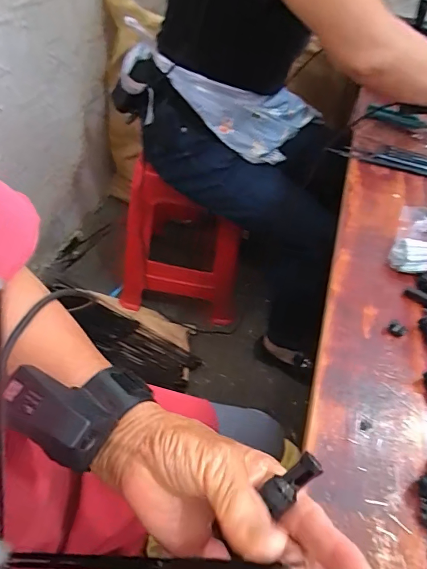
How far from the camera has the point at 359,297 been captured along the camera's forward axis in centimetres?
42.2

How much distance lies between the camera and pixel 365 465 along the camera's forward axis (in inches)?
11.84

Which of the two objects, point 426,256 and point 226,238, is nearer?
point 426,256

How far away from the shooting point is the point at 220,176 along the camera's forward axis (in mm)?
896

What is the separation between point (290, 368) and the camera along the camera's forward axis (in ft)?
3.850

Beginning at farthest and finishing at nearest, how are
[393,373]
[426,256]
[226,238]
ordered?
[226,238] → [426,256] → [393,373]

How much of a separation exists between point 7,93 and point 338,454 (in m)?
1.040

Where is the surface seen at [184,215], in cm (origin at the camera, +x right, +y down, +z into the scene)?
(-7.3, -17.4, 108.9)

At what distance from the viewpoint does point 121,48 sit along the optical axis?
1258 mm

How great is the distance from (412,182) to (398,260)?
20.6 cm

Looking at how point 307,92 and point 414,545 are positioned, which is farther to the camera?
point 307,92

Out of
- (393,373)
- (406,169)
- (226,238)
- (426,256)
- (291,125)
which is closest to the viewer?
(393,373)

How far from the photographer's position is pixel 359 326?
0.397 meters

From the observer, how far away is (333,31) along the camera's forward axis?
22.84 inches

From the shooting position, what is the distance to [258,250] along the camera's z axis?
3.591 ft

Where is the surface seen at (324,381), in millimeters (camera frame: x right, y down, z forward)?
(96, 84, 346)

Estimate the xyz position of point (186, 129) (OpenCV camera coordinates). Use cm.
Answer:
(-5.3, -31.9, 88.6)

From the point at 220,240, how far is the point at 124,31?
0.659 meters

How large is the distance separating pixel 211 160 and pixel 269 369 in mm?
619

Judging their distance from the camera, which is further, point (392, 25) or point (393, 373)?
point (392, 25)

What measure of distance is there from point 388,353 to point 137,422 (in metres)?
0.247

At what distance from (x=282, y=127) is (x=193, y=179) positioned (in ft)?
0.753

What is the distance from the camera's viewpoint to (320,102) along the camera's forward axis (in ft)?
4.146
